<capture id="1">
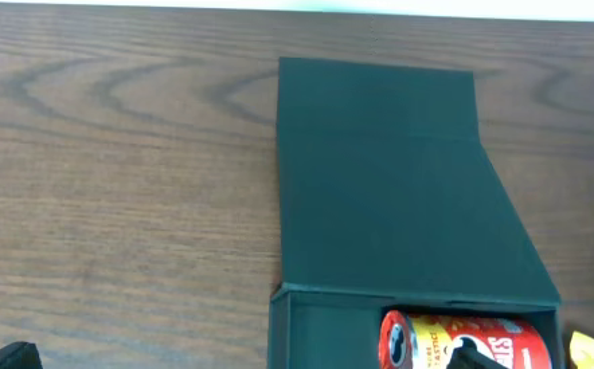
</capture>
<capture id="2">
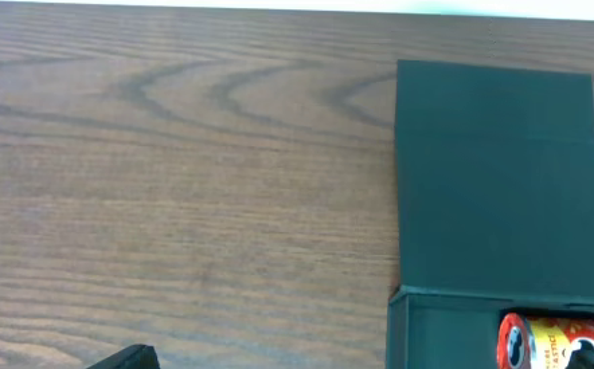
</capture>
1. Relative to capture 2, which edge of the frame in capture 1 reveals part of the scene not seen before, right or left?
Right
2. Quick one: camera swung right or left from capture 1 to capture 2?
Left
